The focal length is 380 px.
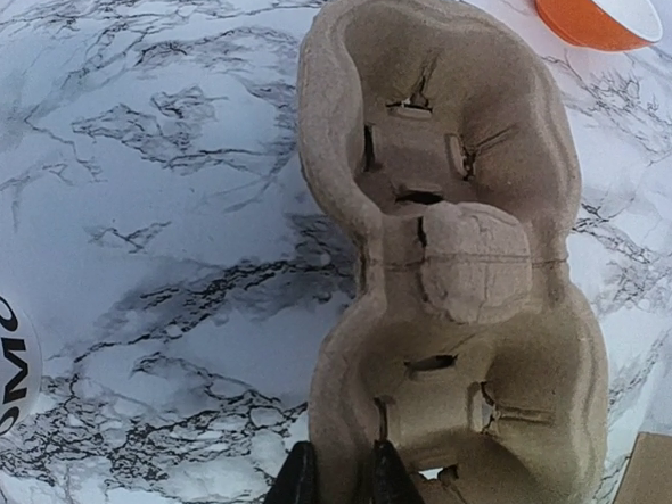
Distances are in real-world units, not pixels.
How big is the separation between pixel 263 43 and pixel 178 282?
123 mm

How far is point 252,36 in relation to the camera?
17.2 centimetres

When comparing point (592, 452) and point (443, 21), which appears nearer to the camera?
point (592, 452)

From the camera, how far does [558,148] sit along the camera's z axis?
12.4 cm

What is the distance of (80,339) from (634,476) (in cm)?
29.7

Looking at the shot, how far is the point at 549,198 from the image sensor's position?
0.122 meters

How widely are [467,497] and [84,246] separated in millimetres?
178

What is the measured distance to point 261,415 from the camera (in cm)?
13.7

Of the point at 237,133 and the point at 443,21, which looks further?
the point at 237,133

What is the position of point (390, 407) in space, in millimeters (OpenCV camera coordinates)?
(19, 54, 126)

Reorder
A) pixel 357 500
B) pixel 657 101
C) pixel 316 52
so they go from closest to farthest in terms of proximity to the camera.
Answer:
pixel 357 500
pixel 316 52
pixel 657 101

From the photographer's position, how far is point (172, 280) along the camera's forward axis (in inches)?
5.60

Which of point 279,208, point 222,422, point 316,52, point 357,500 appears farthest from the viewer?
point 279,208

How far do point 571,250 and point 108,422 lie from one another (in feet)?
0.768

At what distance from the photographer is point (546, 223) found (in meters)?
0.118

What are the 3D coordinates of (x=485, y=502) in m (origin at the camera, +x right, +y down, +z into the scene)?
(0.052, 0.088, 0.108)

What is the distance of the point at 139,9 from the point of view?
166mm

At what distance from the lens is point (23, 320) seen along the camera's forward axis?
0.118 m

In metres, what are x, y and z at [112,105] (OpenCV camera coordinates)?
(-0.106, -0.070, 0.152)

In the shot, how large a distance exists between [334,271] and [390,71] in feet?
0.285

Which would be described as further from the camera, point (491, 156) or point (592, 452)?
point (491, 156)

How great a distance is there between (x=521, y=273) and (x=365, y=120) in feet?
0.300

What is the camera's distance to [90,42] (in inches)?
6.16
